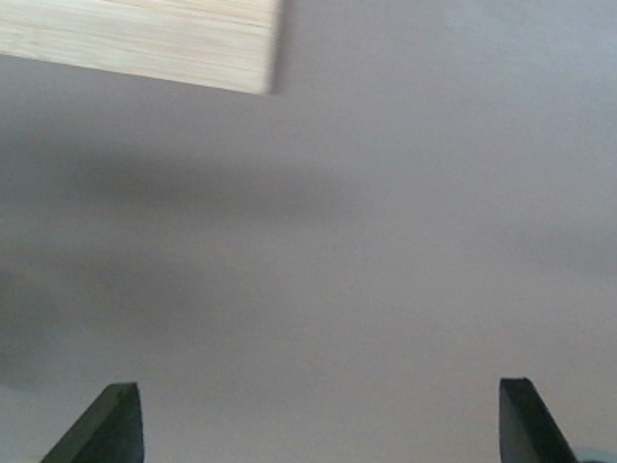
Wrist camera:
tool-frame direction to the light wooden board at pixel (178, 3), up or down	up
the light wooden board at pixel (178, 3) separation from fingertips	271mm
